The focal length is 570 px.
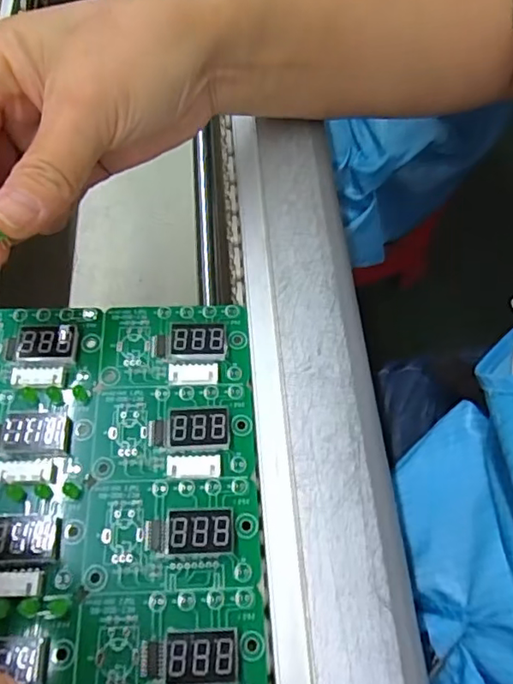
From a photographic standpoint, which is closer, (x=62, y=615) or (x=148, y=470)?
(x=62, y=615)

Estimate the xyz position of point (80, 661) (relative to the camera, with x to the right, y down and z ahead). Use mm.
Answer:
(-59, 103, 200)

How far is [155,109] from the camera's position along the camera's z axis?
0.196m

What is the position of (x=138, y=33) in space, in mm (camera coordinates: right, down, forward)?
(-43, -111, 188)

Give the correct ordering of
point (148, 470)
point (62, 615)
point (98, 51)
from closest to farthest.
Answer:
point (98, 51) → point (62, 615) → point (148, 470)

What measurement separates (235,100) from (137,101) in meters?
0.064

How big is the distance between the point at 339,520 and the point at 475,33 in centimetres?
23.6

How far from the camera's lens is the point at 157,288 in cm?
38.6

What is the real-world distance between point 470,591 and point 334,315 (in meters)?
0.176

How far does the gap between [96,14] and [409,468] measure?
0.297m

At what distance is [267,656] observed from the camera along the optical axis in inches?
8.16

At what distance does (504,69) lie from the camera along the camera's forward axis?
0.294 m

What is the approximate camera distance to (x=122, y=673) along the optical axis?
0.199 m

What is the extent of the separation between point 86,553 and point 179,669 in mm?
49

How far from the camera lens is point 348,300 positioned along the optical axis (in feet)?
0.820

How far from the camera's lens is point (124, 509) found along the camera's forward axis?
218mm

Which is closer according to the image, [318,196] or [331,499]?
[331,499]

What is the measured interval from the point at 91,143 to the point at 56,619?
16.3 centimetres

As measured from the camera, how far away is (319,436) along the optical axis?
8.78 inches

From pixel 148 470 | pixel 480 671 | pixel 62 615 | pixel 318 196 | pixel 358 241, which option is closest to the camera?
pixel 62 615

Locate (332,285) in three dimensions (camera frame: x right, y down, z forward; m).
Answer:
(0.033, -0.027, 0.250)

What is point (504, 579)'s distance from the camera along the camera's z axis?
310 millimetres

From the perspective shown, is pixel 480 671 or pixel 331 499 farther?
pixel 480 671
